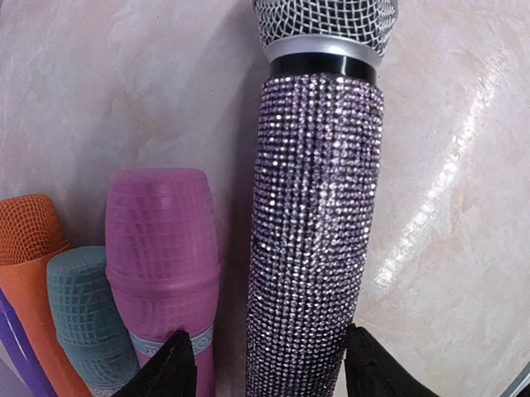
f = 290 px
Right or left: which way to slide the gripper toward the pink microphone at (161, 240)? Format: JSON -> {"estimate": "left"}
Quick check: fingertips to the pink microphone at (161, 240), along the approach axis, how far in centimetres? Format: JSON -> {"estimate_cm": 1.2}
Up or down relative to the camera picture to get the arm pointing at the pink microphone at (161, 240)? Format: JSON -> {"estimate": "up"}
